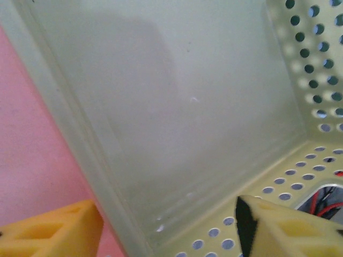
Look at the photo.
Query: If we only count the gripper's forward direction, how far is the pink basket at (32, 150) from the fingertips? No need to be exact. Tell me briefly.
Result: 42 mm more.
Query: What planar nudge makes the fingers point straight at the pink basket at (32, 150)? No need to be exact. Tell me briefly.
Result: Just 88 mm left and 2 mm up.
